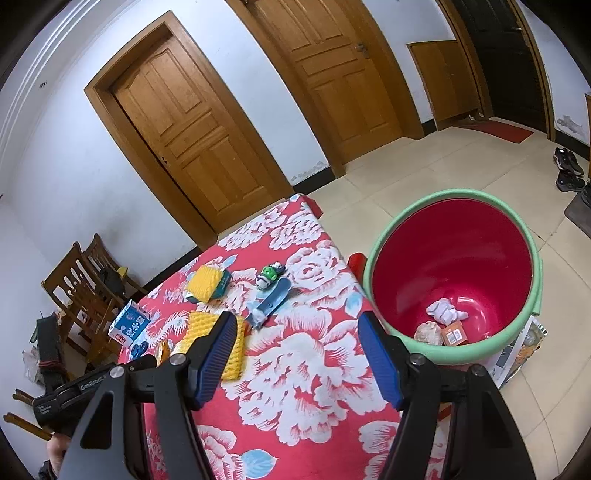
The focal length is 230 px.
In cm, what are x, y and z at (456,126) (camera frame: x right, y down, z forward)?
(154.6, -125.7, 151.2)

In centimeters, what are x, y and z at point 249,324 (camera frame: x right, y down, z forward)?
(-6.1, 8.8, 27.9)

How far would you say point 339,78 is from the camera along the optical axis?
1.46m

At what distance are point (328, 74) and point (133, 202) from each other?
6.540 feet

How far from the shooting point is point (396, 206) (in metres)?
1.18

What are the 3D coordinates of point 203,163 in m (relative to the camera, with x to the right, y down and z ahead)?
(-0.820, -0.819, 1.761)

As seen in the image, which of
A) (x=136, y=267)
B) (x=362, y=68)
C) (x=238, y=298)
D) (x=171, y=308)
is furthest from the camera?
(x=136, y=267)

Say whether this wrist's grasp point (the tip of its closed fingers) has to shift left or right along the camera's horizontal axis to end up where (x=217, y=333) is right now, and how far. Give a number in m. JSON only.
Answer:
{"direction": "left", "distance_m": 0.036}

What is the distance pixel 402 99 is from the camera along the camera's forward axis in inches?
58.11

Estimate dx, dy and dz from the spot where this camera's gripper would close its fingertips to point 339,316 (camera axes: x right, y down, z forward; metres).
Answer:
(0.042, 0.025, 0.094)

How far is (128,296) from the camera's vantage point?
202.2cm

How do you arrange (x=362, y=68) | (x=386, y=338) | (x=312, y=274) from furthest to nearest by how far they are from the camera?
(x=362, y=68) → (x=312, y=274) → (x=386, y=338)

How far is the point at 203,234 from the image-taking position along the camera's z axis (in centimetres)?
199.7

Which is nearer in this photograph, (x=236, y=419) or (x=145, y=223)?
(x=236, y=419)

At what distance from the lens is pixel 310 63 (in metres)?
1.35

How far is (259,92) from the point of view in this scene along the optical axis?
130.4cm

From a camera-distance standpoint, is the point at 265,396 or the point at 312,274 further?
the point at 312,274

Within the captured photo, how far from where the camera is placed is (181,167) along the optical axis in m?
1.75

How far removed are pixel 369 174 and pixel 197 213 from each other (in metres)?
1.58

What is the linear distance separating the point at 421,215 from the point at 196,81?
194.8cm

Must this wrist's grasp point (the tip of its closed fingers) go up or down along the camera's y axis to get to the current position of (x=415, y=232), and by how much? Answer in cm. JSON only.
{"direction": "up", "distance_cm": 7.6}

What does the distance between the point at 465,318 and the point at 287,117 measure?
5.396ft

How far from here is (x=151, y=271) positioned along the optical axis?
2.01 metres

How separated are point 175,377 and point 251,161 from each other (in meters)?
1.93

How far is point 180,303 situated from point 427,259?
49.4cm

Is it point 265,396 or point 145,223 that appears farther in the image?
point 145,223

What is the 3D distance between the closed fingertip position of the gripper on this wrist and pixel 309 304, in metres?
0.13
